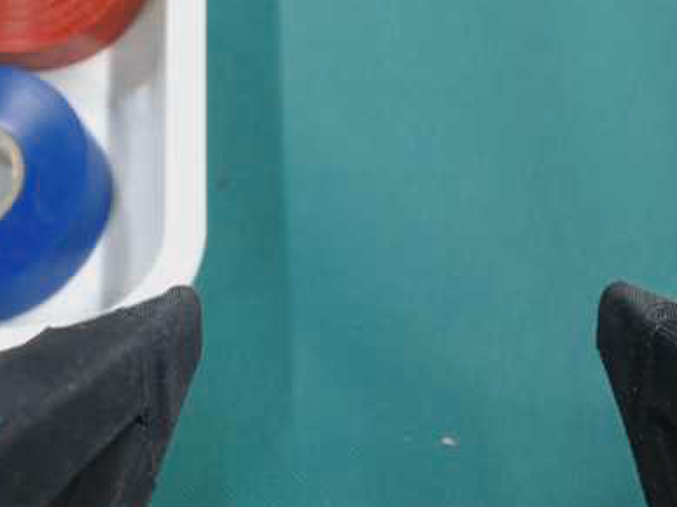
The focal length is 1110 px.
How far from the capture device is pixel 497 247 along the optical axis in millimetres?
304

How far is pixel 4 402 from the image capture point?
113mm

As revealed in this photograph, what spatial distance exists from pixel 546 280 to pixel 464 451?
5.2 cm

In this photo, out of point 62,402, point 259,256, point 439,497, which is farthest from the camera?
point 259,256

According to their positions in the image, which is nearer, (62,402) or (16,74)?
(62,402)

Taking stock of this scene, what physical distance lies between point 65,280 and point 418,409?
10.7 centimetres

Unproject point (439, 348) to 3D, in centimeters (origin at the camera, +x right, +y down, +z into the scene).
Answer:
(2.7, 2.5, 29.5)

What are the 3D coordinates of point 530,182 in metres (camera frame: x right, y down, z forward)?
(0.054, -0.020, 0.310)

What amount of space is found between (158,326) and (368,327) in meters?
0.151

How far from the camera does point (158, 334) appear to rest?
153mm

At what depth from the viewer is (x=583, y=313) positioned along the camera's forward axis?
29.3 cm

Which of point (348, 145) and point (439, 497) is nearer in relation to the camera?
point (439, 497)

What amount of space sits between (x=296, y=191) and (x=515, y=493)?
106mm

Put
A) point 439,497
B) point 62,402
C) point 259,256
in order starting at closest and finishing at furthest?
1. point 62,402
2. point 439,497
3. point 259,256

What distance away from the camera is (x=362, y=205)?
316 millimetres

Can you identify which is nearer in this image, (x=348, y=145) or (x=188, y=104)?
(x=188, y=104)

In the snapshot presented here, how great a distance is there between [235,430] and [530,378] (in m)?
0.079

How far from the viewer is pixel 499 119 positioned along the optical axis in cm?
32.0

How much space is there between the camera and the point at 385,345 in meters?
0.298

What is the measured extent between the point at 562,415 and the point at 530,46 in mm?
112

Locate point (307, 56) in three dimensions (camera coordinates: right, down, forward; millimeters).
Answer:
(-10, -60, 339)

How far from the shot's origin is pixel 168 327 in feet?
0.519

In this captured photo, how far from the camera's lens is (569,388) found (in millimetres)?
285
